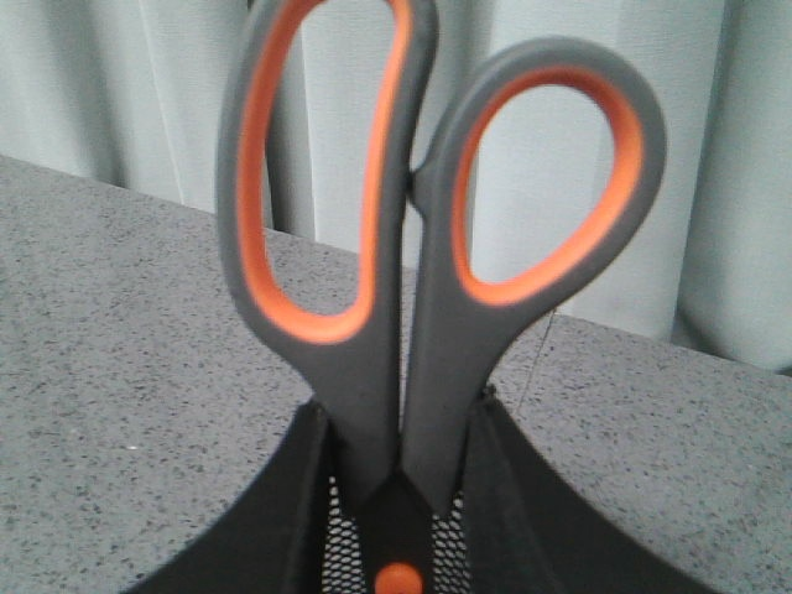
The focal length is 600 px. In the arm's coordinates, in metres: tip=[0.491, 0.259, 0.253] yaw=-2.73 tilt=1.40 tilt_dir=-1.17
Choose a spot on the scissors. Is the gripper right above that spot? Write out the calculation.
Scissors: at (397, 475)
Spot straight below the gripper: (404, 448)
Gap right in the picture: about -0.001 m
Gap up in the picture: about -0.009 m
Picture right, in the arm's axes = (cos(yaw), sin(yaw)) = (cos(-2.73), sin(-2.73)) = (-0.916, -0.400)
Picture up, in the arm's axes = (-sin(yaw), cos(yaw)) = (0.400, -0.916)
Move = gap right * picture right + gap up * picture up = -0.001 * (-0.916, -0.400) + (-0.009) * (0.400, -0.916) = (-0.003, 0.009) m
New position = tip + move = (0.491, 0.259) + (-0.003, 0.009) = (0.488, 0.268) m
Length of the move = sqrt((-0.003)^2 + 0.009^2) = 0.009 m
Lined up (within 0.02 m)? 0.009 < 0.02, so yes
